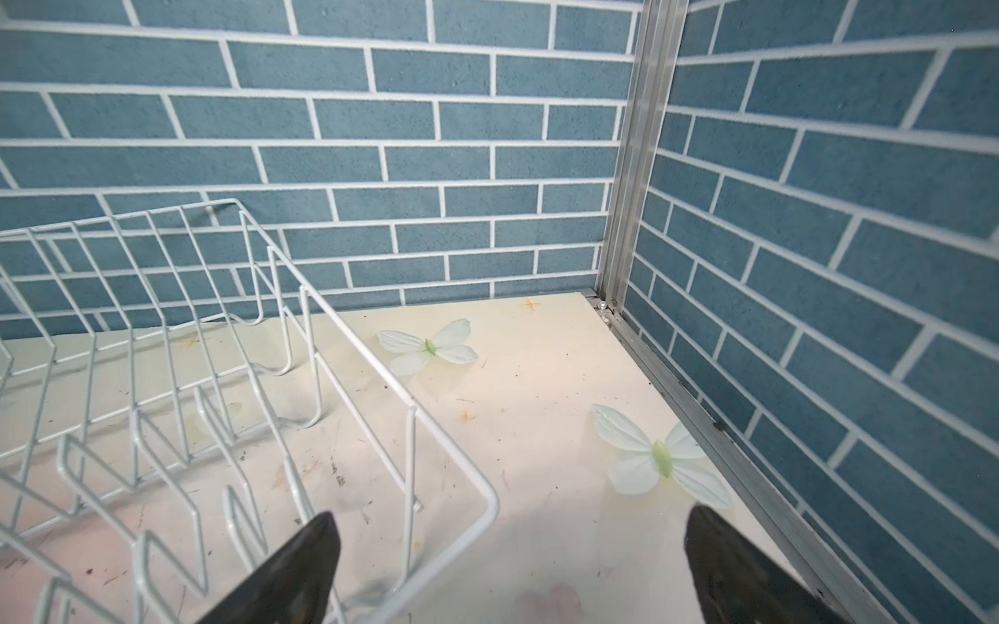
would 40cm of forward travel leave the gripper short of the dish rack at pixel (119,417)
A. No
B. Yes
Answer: A.
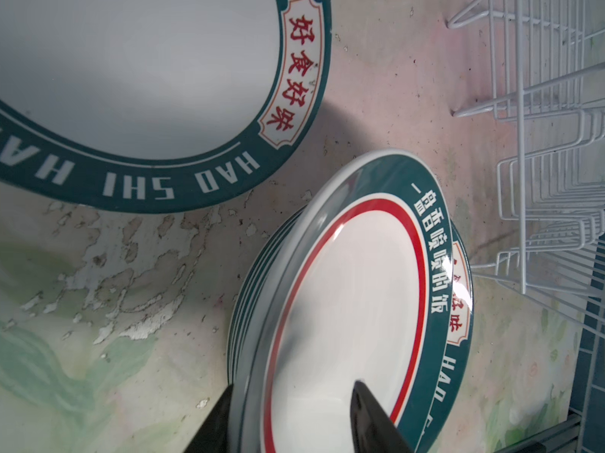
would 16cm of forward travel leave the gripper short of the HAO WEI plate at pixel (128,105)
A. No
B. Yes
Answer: A.
